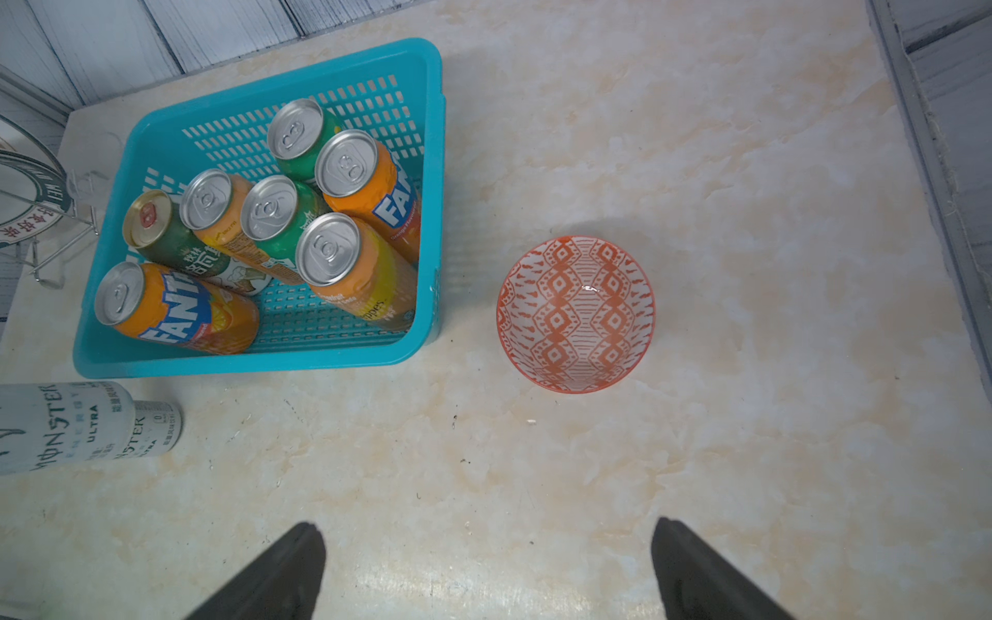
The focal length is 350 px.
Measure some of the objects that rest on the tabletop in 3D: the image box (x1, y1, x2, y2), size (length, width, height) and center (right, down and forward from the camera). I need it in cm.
1. orange patterned bowl: [497, 236, 655, 394]; [11.4, 11.0, 5.0]; [6.4, 0.8, 28.9] cm

